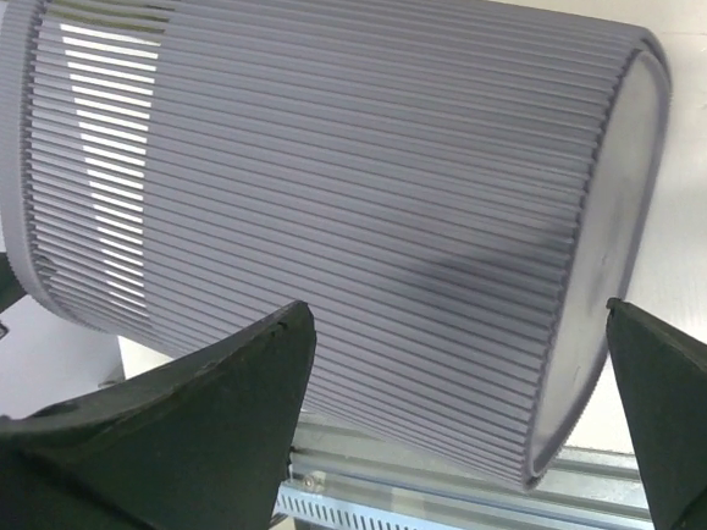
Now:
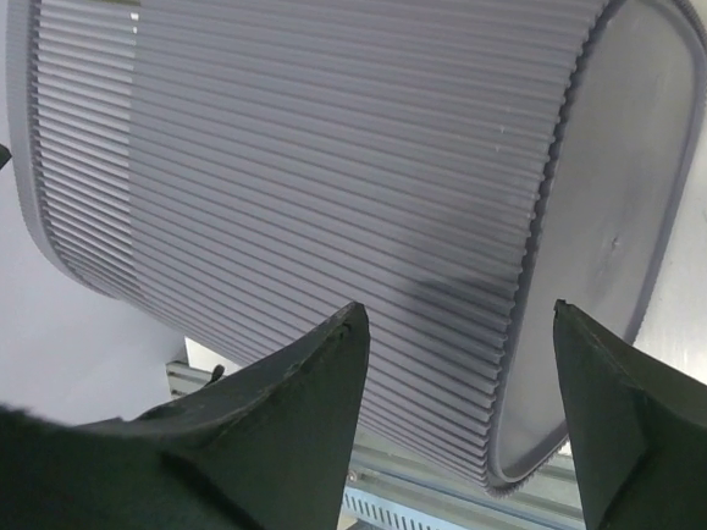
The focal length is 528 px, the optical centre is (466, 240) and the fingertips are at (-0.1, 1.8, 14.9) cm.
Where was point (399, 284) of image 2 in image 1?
[399, 275]
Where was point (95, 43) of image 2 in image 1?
[96, 67]
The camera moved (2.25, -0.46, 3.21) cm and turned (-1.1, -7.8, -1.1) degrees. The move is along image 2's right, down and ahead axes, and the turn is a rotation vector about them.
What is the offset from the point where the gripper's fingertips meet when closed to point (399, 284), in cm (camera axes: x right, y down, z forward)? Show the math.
Same point in image 1: (399, 275)
Lens distortion: small
Without the rotation = (399, 275) rotated by (1.1, 7.8, 1.1) degrees = (471, 264)
Parallax in x = 471 - 399 = 72 px
Pixels from centre = 471 - 466 = 5 px
Depth = (focal length * move right - pixels from centre * move ahead) / parallax = (528 * 2.25 - 5 * 3.21) / 72 = (1188 - 16.05) / 72 = 1171.95 / 72 = 16.3 cm
Right of the camera = (x - centre x) * depth / focal length = (399 - 466) * 16.3 / 528 = -2.1 cm
Down from the camera = (y - centre y) * depth / focal length = (284 - 240) * 16.3 / 528 = 1.4 cm
Offset = (right, down, depth) - fingertips = (-2.1, 1.4, 16.3) - (-0.1, 1.8, 14.9) = (-2.0, -0.4, 1.4) cm
Between the fingers? maybe
